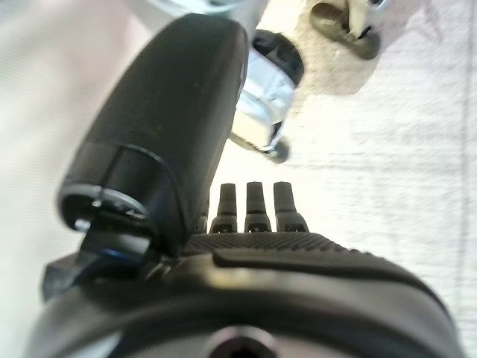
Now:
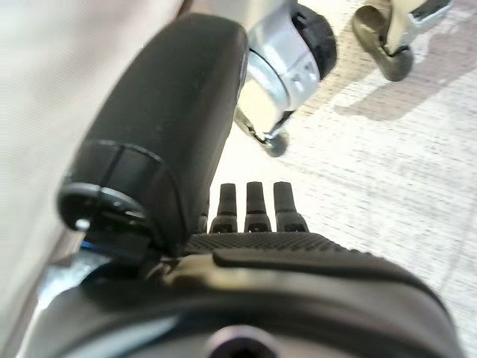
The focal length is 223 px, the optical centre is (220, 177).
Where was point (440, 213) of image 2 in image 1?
[457, 168]
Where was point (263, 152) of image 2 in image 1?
[268, 161]
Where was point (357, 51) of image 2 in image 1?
[325, 44]
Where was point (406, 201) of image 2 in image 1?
[421, 166]
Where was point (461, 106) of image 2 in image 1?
[439, 64]
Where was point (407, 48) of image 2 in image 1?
[370, 27]
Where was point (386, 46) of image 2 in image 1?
[351, 32]
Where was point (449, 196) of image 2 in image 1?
[458, 149]
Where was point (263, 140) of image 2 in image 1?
[265, 151]
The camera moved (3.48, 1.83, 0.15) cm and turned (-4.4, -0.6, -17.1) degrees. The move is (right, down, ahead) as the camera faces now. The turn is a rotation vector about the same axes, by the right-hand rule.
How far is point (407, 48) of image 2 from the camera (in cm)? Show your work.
Same point in image 1: (370, 27)
Lens distortion: small
Corrected for the turn = (370, 27) rotated by (4.4, 0.6, 17.1) degrees = (423, 55)
Disparity in x = 423 - 407 = 16 px
Pixels from centre = 423 - 220 = 203 px
Depth = (focal length * move right - pixels from centre * move ahead) / disparity = (223 * 3.48 - 203 * 0.15) / 16 = (776.04 - 30.45) / 16 = 745.59 / 16 = 46.6 cm
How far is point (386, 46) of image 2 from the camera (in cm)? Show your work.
Same point in image 1: (351, 32)
Lens distortion: small
Corrected for the turn = (351, 32) rotated by (4.4, 0.6, 17.1) degrees = (402, 54)
Disparity in x = 402 - 386 = 16 px
Pixels from centre = 402 - 220 = 182 px
Depth = (focal length * move right - pixels from centre * move ahead) / disparity = (223 * 3.48 - 182 * 0.15) / 16 = (776.04 - 27.3) / 16 = 748.74 / 16 = 46.8 cm
